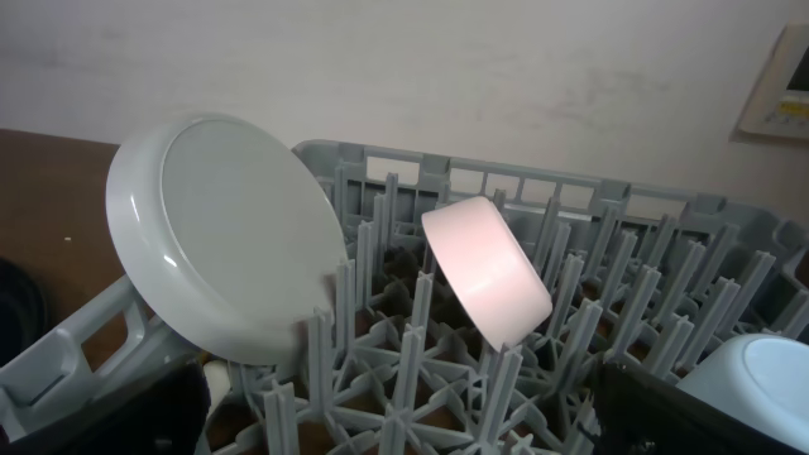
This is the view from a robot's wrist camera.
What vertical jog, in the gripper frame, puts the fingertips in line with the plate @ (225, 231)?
Down by 3.1 cm.

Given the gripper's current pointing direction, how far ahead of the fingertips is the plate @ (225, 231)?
14.4 cm.

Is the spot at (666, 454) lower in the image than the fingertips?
Yes.

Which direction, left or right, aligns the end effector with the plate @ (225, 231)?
Left.

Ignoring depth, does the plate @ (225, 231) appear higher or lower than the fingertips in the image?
Higher.

